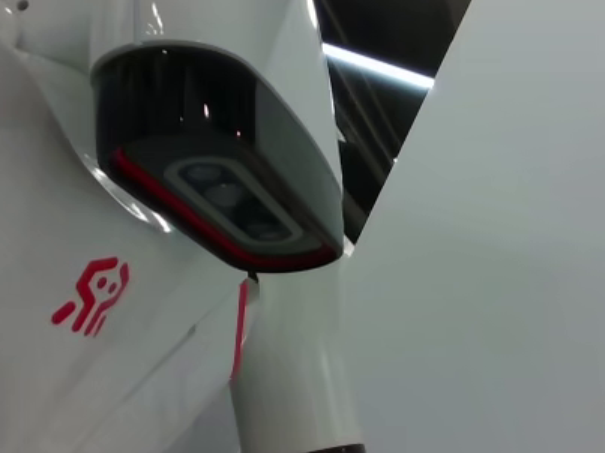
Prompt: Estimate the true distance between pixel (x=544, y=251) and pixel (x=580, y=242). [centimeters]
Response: Around 3.4 centimeters.

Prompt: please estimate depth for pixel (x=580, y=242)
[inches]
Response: Around 32.9 inches.

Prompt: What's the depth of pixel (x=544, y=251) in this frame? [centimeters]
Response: Around 84.4 centimeters.

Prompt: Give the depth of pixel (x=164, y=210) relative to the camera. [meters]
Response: Around 0.303 meters.

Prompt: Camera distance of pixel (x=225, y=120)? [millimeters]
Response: Around 256 millimeters.

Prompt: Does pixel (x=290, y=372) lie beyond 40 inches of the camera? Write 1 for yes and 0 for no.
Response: 0

